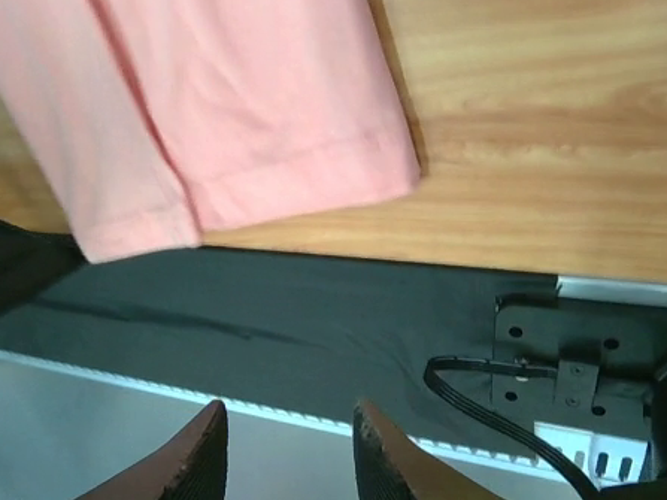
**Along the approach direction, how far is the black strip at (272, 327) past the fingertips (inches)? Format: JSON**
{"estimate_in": 5.8}

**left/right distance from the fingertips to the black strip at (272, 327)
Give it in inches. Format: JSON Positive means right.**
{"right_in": -0.5}

